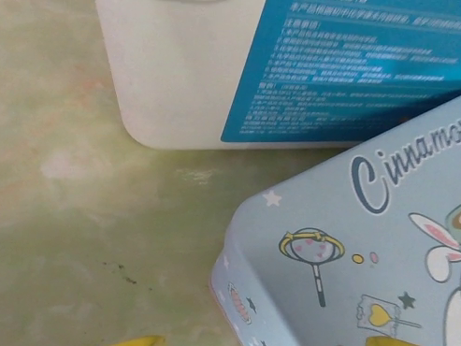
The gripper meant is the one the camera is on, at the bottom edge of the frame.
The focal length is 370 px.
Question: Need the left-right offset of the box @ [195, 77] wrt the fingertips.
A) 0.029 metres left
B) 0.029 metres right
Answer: A

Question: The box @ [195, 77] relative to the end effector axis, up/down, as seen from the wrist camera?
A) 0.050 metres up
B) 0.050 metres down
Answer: A

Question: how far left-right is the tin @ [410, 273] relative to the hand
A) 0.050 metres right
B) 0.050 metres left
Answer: A

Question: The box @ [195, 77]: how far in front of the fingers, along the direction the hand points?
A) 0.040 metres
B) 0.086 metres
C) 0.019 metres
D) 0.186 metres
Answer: B

